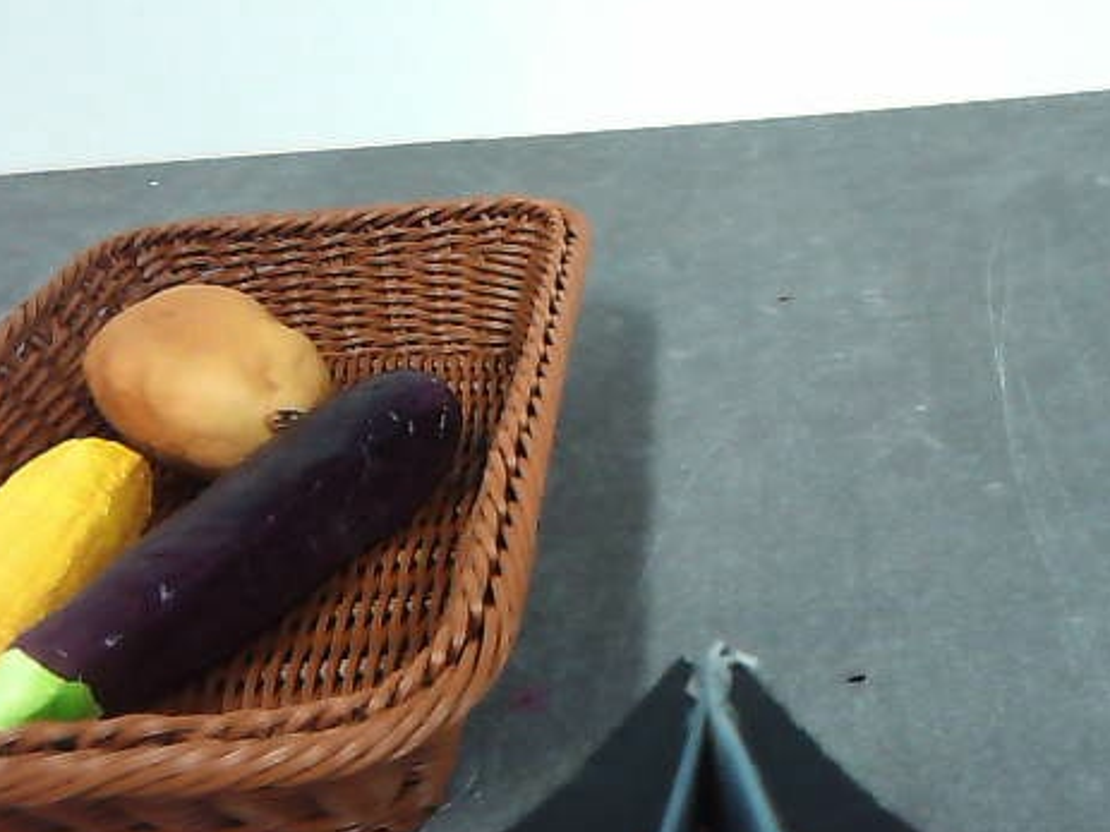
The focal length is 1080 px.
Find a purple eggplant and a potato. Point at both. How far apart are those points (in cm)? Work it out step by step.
Purple eggplant: at (257, 535), depth ≈ 28.3 cm
Potato: at (200, 370), depth ≈ 31.8 cm
Difference across the image ≈ 5.6 cm
Depth difference = 31.8 − 28.3 = 3.5 cm
Total distance = √(difference across the image² + depth difference²) = √(5.6² + 3.5²) = 6.6 cm
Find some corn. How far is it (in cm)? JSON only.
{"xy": [22, 559], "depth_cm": 27.4}
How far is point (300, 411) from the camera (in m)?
0.33
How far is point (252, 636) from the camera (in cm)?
29.0
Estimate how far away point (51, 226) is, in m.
0.62
